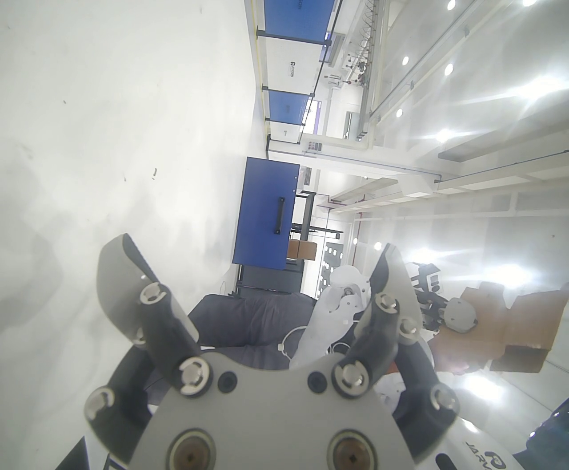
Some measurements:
> I'm trying to tell which is farther from the camera, the spot at pixel (337,55) or the spot at pixel (162,322). Use a full sentence.
Comparing the spot at pixel (162,322) and the spot at pixel (337,55), the more distant object is the spot at pixel (337,55).
> Pick the farther one: the spot at pixel (456,116) or the spot at pixel (97,201). Use a full sentence.
Of the spot at pixel (456,116) and the spot at pixel (97,201), the one with the larger depth is the spot at pixel (456,116).
> In this picture, how far from the camera is the spot at pixel (493,120)? Use a full sentence.
Looking through the camera, the spot at pixel (493,120) is about 3.52 meters away.
> For this image, determine the depth of the spot at pixel (492,92). Use a full sentence.
The scene depth at the spot at pixel (492,92) is 3.34 meters.
> Give me the range from the camera to the spot at pixel (229,221). Use a full sentence.
Judging by eye, the spot at pixel (229,221) is 0.59 meters from the camera.
> For the log: distance between the spot at pixel (493,120) and the spot at pixel (456,116)? Use a full sentence.
In the real scene, the spot at pixel (493,120) and the spot at pixel (456,116) are separated by 0.72 meters, point to point.
